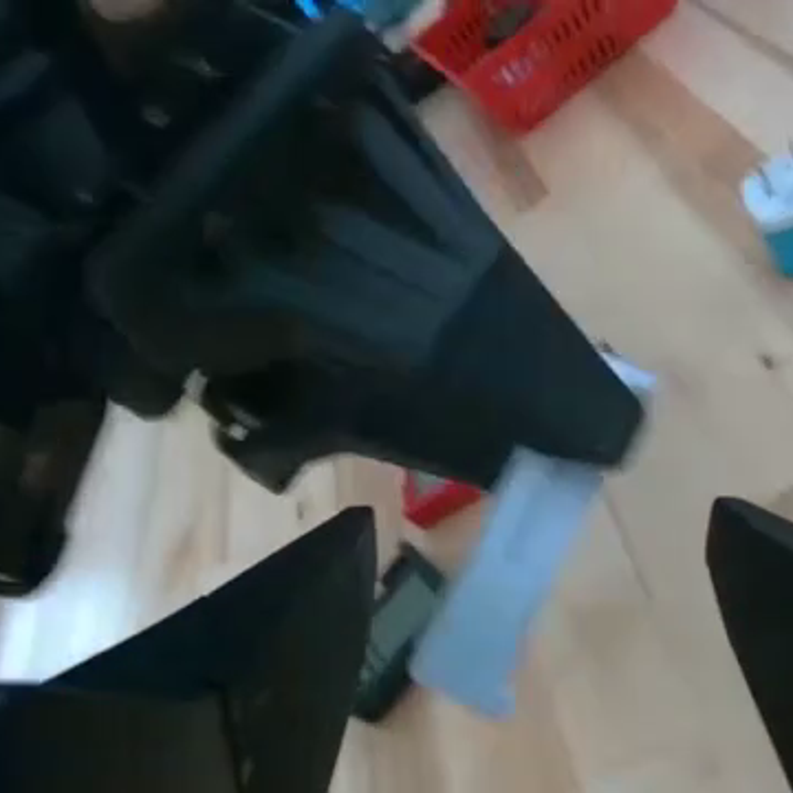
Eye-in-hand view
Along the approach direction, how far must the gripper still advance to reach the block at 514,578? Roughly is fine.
The block at 514,578: 1 centimetre.

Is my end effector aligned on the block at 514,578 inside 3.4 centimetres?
yes

